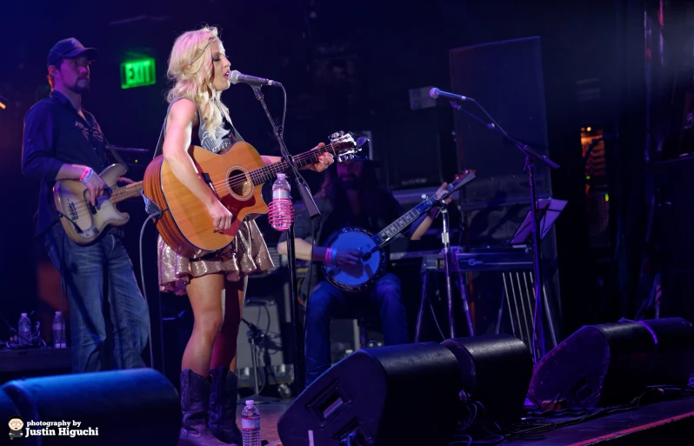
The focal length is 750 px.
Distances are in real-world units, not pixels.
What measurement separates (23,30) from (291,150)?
273cm

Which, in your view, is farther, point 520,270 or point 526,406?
point 520,270

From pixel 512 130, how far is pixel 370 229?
1.42 metres

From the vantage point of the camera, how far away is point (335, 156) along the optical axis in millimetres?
3887

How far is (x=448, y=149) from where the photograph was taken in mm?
7781

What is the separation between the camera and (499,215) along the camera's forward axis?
239 inches

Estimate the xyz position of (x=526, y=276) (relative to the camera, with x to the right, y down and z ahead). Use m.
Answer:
(1.42, 0.42, 5.93)

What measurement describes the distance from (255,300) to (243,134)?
2.06 metres

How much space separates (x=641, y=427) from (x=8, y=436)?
2614 millimetres

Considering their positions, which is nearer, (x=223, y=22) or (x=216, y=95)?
(x=216, y=95)

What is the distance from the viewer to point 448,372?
9.80ft

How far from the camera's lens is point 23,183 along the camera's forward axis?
6395 mm

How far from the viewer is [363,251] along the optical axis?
562 centimetres

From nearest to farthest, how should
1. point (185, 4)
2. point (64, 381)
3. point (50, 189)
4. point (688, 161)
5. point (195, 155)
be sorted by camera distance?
point (64, 381), point (195, 155), point (50, 189), point (688, 161), point (185, 4)

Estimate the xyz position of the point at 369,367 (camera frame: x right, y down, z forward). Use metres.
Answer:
(0.08, 0.54, 2.79)

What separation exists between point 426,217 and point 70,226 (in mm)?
2653

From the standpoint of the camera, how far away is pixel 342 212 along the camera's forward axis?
5973mm

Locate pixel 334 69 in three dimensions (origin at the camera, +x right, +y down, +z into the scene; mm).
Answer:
(-133, -1619, 7922)

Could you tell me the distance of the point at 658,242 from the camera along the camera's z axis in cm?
598

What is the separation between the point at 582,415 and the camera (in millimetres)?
3791

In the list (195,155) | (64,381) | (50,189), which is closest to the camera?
(64,381)

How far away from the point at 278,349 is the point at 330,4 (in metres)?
3.56
